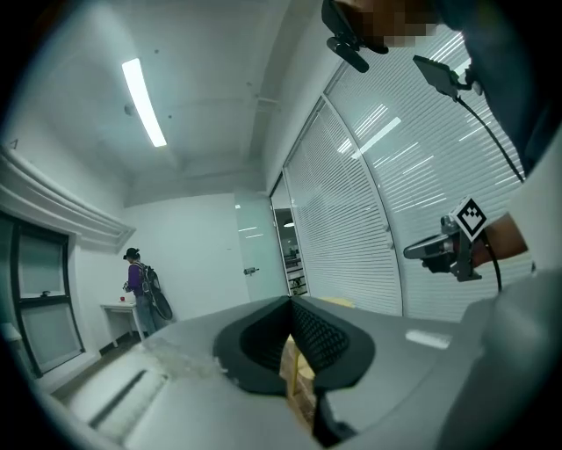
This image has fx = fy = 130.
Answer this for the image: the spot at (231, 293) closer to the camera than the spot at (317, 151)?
nope

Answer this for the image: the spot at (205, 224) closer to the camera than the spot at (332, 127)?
nope

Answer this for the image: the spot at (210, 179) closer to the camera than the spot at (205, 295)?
nope

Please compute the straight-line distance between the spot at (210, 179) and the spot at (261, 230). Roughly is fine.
about 162 cm

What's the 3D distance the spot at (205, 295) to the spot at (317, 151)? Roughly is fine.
about 272 cm

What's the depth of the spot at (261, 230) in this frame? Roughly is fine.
about 227 cm

